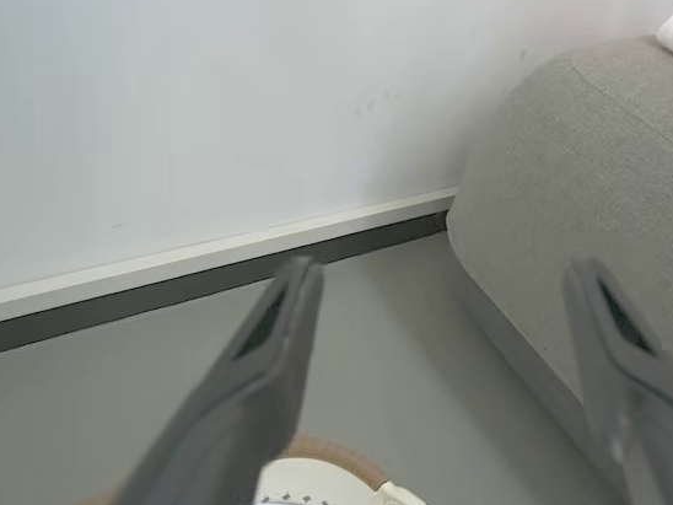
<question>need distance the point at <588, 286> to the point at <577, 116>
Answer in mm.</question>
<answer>418</answer>
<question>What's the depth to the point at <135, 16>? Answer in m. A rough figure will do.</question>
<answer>0.43</answer>
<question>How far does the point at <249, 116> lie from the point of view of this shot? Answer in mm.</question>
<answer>536</answer>
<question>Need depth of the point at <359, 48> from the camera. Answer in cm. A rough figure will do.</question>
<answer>54</answer>
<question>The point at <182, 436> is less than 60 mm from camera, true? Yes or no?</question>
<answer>No</answer>
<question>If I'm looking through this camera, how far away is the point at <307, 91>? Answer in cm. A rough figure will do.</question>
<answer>55</answer>
